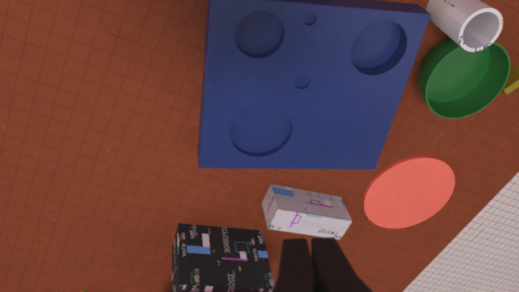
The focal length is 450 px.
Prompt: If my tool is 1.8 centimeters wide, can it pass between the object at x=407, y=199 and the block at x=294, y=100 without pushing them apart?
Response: Yes

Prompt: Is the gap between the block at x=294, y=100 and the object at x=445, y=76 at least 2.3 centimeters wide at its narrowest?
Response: No

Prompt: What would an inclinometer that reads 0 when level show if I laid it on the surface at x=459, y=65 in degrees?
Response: Roughly 0°

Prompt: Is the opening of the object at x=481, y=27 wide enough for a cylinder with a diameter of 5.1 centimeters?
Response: No

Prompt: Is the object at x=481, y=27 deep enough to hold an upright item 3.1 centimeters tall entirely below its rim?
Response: Yes

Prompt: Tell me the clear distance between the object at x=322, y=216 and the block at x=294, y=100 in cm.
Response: Roughly 3.6 centimeters

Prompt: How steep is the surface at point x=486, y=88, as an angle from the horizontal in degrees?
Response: Roughly 81°

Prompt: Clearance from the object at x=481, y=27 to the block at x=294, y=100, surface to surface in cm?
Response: Roughly 0.8 centimeters

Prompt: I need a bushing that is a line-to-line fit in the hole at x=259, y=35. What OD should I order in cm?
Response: Roughly 3.6 centimeters

